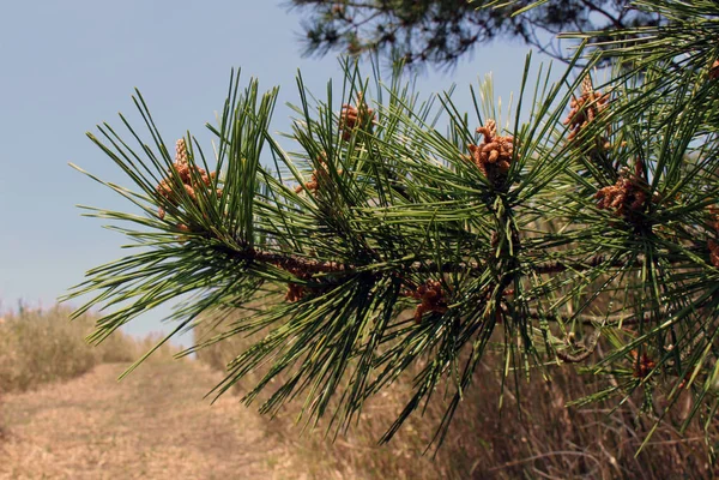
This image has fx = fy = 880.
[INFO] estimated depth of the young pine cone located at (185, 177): 22.4 inches
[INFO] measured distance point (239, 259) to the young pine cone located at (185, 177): 2.6 inches
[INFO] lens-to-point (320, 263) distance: 24.3 inches
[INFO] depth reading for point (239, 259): 23.3 inches
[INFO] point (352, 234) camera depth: 24.1 inches
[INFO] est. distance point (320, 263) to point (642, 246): 8.5 inches
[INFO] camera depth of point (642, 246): 21.8 inches
